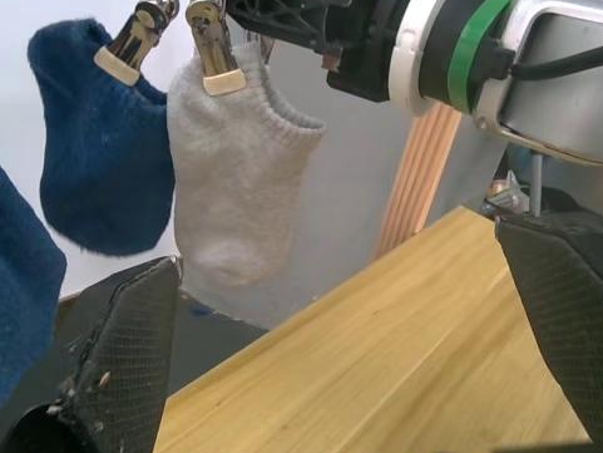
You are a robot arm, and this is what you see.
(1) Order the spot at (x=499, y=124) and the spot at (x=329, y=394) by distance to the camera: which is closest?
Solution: the spot at (x=499, y=124)
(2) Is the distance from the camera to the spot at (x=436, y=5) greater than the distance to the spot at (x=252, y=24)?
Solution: no
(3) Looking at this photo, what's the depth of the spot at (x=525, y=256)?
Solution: 3.8 in
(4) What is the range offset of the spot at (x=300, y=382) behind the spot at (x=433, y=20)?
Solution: 5.5 in
